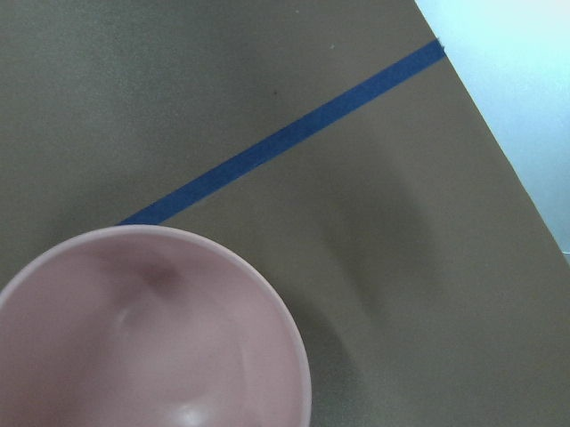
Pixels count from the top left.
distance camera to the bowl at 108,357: 18.9 centimetres
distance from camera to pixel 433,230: 20.3 centimetres
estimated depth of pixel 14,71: 19.7 centimetres
